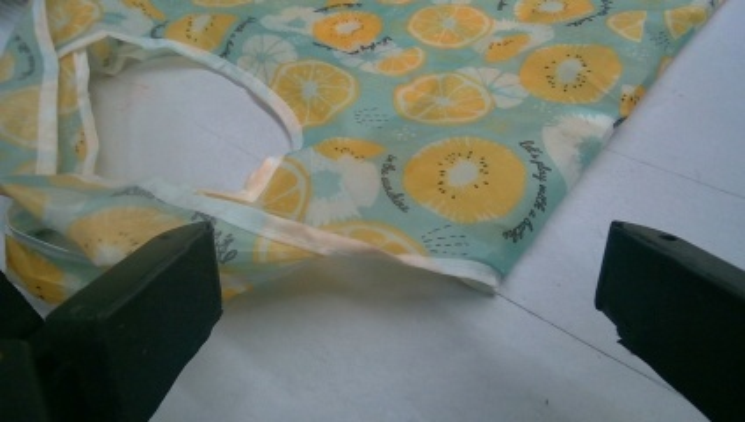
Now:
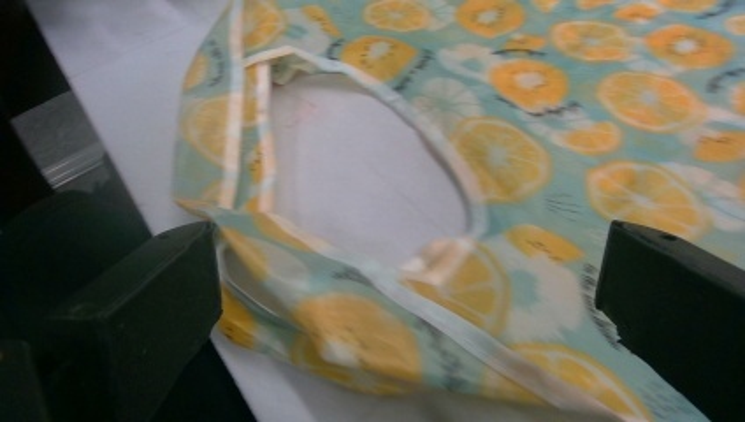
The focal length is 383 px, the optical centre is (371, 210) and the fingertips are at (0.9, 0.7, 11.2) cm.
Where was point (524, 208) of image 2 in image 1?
[334, 125]
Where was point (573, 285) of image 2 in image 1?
[373, 173]
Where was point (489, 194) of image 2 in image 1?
[304, 122]
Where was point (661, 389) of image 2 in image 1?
[440, 232]
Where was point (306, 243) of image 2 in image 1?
[102, 184]
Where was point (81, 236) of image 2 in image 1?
out of view
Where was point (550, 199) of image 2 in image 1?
[358, 114]
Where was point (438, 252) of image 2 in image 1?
[254, 175]
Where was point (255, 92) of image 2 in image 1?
[74, 79]
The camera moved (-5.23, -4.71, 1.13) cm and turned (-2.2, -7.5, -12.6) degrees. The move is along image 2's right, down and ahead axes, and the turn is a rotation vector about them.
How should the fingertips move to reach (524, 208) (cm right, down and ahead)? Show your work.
Same point in image 1: (334, 125)
Lens distortion: small
Without the rotation = (334, 125) rotated by (2.2, 7.5, 12.6) degrees = (405, 109)
Shift in x = 405 - 524 = -119 px
Pixels from centre = 405 - 371 = 34 px
Depth = (focal length * move right - pixels from centre * move ahead) / shift = (383 * (-5.23) - 34 * 1.13) / (-119) = (-2003.09 - 38.42) / (-119) = -2041.51 / (-119) = 17.2 cm
Right of the camera = (x - centre x) * depth / focal length = (524 - 371) * 17.2 / 383 = 6.9 cm
Down from the camera = (y - centre y) * depth / focal length = (208 - 210) * 17.2 / 383 = -0.1 cm
From the fingertips = (right, down, depth) - fingertips = (6.9, -0.1, 17.2) - (0.9, 0.7, 11.2) = (6.0, -0.8, 6.0) cm
Between the fingers? no
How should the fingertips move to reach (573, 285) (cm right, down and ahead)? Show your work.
Same point in image 1: (373, 173)
Lens distortion: small
Without the rotation = (373, 173) rotated by (2.2, 7.5, 12.6) degrees = (433, 165)
Shift in x = 433 - 573 = -140 px
Pixels from centre = 433 - 371 = 62 px
Depth = (focal length * move right - pixels from centre * move ahead) / shift = (383 * (-5.23) - 62 * 1.13) / (-140) = (-2003.09 - 70.06) / (-140) = -2073.15 / (-140) = 14.8 cm
Right of the camera = (x - centre x) * depth / focal length = (573 - 371) * 14.8 / 383 = 7.8 cm
Down from the camera = (y - centre y) * depth / focal length = (285 - 210) * 14.8 / 383 = 2.9 cm
From the fingertips = (right, down, depth) - fingertips = (7.8, 2.9, 14.8) - (0.9, 0.7, 11.2) = (6.9, 2.2, 3.6) cm
Between the fingers? no
